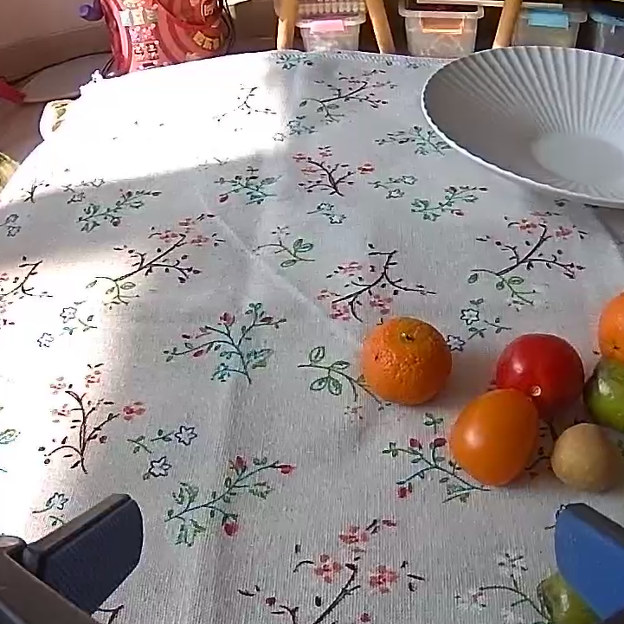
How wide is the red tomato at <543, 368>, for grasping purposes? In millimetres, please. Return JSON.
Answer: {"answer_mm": 35}
